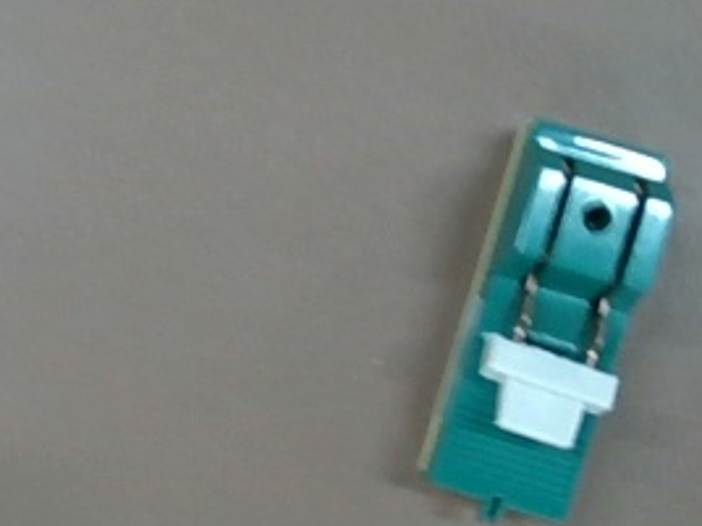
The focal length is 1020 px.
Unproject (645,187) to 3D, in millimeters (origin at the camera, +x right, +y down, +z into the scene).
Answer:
(84, -22, 305)

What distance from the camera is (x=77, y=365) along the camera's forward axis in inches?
13.33

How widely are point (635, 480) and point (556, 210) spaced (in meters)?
0.103

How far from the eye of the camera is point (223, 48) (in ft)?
1.139

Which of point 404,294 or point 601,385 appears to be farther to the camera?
point 404,294

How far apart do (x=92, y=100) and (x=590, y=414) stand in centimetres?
19.2

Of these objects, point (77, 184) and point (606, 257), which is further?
point (77, 184)

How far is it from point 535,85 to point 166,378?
159 mm

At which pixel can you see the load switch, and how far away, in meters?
(543, 320), 0.307 meters

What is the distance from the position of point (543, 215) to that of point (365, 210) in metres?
0.068

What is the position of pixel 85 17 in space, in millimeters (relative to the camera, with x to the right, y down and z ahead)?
(-92, -85, 346)

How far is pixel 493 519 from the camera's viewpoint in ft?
1.091

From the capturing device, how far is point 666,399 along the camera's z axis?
1.142 feet

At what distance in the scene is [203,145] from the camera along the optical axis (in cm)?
34.5

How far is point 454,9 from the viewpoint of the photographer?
13.85 inches

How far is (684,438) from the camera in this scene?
1.140 feet

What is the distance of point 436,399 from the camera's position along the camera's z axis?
344mm
